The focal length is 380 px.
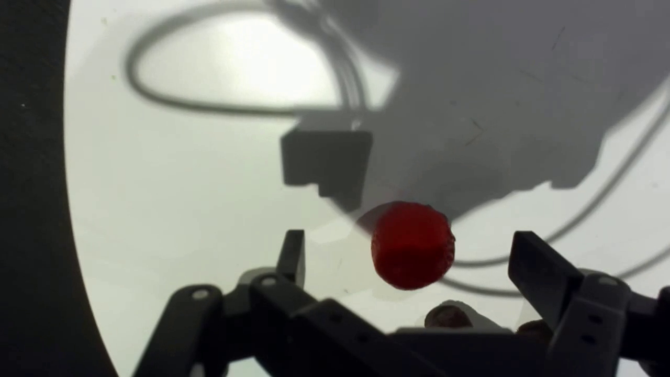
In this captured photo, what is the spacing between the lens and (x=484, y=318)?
9.91 inches

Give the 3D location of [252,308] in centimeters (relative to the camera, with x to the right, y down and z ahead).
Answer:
(-2.4, 3.4, 11.1)

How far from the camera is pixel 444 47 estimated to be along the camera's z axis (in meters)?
0.18

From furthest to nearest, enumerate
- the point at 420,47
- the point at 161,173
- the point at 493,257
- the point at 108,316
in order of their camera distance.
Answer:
the point at 108,316
the point at 493,257
the point at 161,173
the point at 420,47

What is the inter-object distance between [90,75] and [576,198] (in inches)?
10.25

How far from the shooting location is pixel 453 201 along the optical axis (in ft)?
0.71

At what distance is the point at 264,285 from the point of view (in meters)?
0.11

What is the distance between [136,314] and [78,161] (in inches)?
4.45

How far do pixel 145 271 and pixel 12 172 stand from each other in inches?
3.48

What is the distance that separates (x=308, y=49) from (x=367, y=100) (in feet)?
0.12

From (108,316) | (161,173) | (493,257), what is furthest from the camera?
(108,316)

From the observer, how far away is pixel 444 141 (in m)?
0.20

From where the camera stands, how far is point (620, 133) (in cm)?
19.9

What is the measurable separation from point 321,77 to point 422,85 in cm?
5.0

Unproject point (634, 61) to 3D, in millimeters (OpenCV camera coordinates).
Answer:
(141, -62, 183)

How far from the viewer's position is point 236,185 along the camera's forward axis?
0.21 metres

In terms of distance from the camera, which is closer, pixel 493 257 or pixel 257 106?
pixel 257 106

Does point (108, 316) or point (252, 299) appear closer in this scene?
point (252, 299)

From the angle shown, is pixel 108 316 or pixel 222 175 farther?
pixel 108 316

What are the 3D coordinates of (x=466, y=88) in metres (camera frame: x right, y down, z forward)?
(0.064, -0.051, 0.188)

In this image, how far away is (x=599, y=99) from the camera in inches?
7.52

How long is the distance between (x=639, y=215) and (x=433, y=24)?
16.3cm

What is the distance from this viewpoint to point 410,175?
0.689 feet
